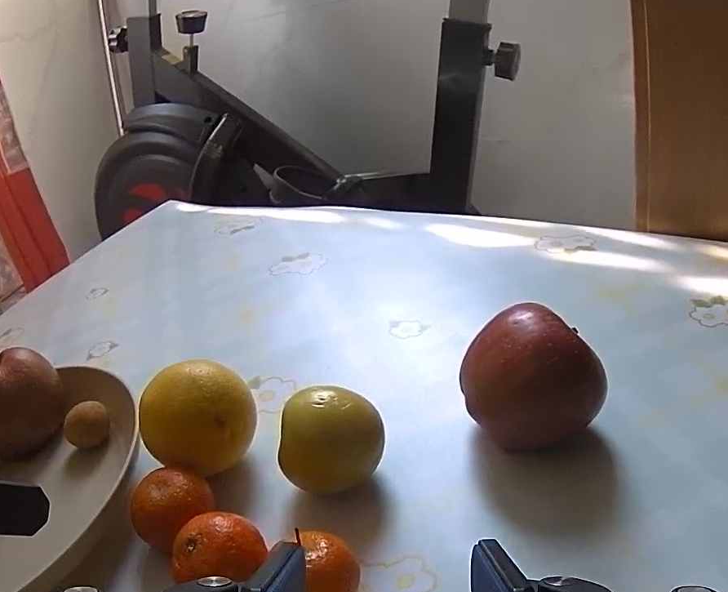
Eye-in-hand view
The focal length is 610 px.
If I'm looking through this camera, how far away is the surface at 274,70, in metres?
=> Around 1.252 metres.
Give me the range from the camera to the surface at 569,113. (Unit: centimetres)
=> Around 104.0 centimetres.
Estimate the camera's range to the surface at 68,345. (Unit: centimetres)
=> Around 44.6 centimetres.
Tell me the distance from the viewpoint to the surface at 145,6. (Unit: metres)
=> Around 0.955 metres.
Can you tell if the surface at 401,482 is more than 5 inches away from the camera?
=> Yes.
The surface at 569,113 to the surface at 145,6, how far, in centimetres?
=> Around 77.7 centimetres.
